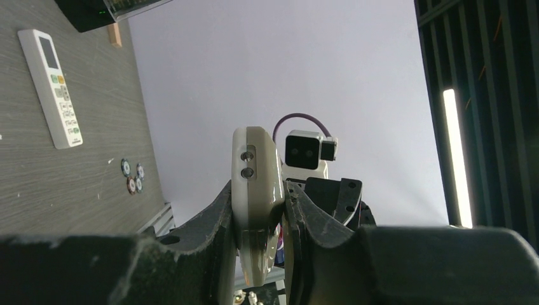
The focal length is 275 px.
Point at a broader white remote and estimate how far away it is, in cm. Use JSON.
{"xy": [51, 88], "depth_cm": 34.5}
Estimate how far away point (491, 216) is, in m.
2.174
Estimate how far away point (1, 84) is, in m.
0.293
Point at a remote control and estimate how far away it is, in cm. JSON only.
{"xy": [255, 171], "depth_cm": 11.1}
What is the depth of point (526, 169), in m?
1.935
